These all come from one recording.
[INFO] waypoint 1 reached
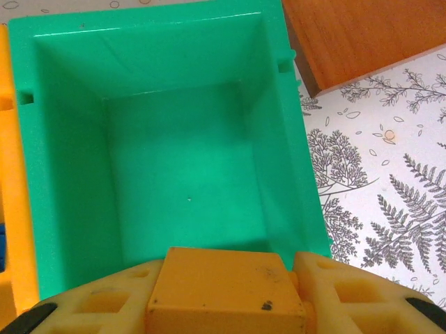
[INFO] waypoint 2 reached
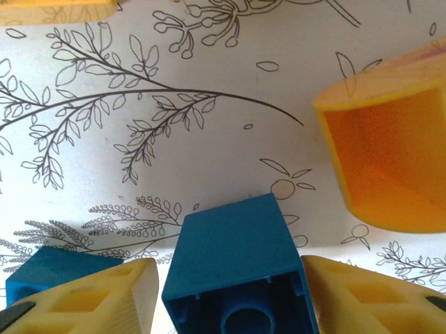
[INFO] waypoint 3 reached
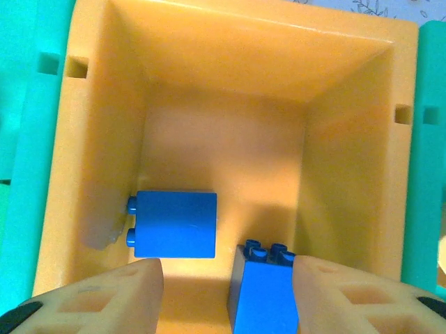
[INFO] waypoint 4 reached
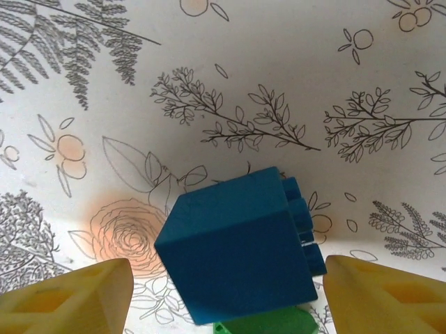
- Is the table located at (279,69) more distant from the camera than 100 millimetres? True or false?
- false
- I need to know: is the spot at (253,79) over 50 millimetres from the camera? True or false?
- true
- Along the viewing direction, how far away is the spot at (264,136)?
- 94 millimetres
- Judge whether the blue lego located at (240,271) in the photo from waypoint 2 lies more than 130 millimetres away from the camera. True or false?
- false
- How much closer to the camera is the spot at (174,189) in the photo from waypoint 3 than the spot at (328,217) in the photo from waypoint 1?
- 37 millimetres
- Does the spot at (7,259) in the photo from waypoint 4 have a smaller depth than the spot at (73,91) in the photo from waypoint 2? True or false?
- false
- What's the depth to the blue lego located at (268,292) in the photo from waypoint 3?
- 132 millimetres
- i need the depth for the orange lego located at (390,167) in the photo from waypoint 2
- 76 millimetres
